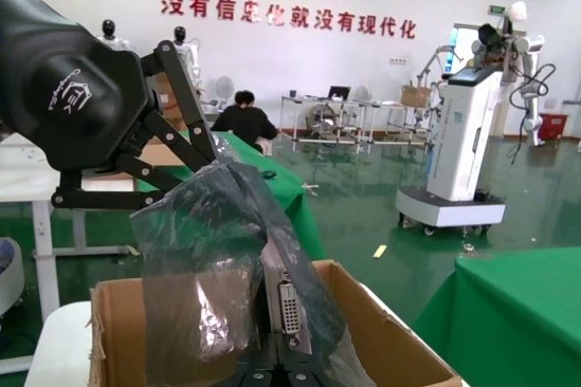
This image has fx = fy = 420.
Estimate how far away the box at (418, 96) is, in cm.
546.0
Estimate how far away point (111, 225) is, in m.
2.865
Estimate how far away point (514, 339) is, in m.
0.839
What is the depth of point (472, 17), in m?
5.839
